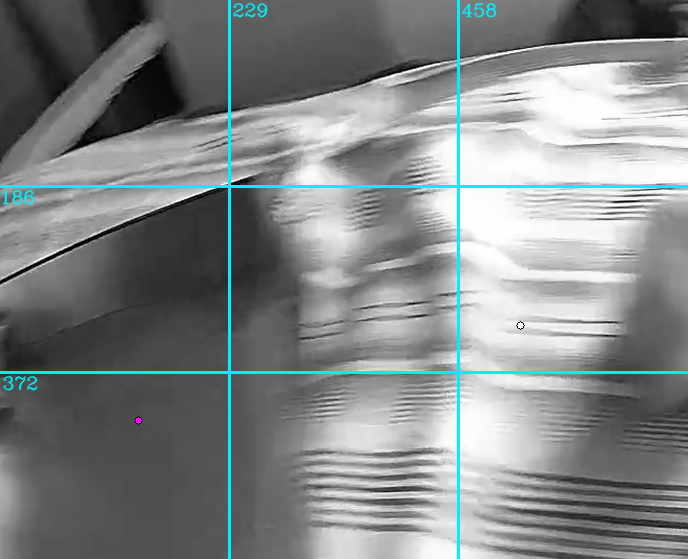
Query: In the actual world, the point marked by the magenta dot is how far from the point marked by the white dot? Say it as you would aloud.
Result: nineteen centimetres
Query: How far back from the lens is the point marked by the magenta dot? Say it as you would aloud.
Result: thirty centimetres
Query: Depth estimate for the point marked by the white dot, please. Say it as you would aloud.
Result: twenty-seven centimetres
